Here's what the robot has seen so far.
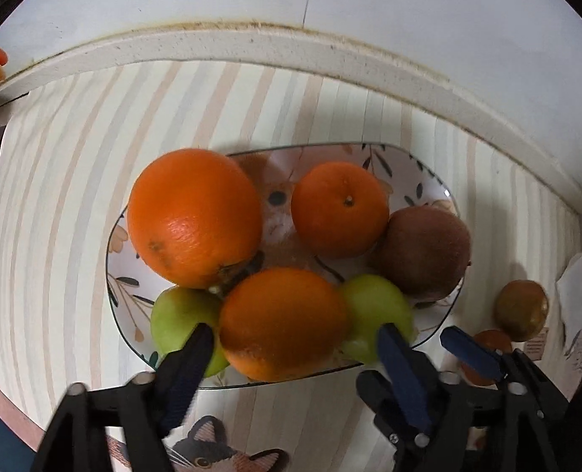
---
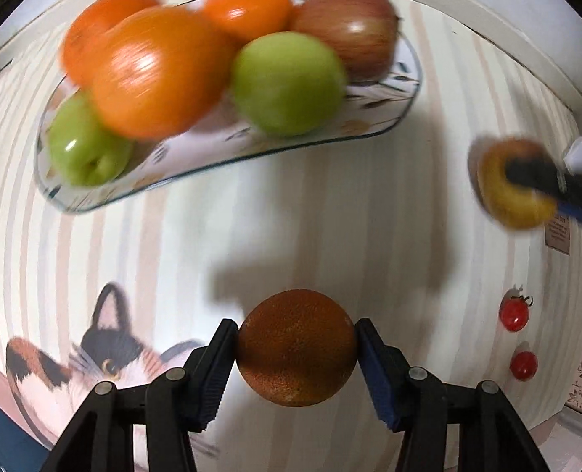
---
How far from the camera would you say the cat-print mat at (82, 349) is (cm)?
13.5 cm or so.

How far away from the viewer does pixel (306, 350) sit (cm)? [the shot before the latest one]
Roughly 10.6 cm from the viewpoint.

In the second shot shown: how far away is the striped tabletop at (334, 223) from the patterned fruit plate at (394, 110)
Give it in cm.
Straight line: 8.0 cm.

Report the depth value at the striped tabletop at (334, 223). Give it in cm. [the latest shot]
Looks like 15.0 cm.

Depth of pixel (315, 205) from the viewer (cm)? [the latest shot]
Somewhere near 15.1 cm.

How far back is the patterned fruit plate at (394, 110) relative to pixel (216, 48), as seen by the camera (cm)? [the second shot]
The patterned fruit plate at (394, 110) sits 5.0 cm further back.

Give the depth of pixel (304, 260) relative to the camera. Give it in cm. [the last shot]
Around 14.8 cm.

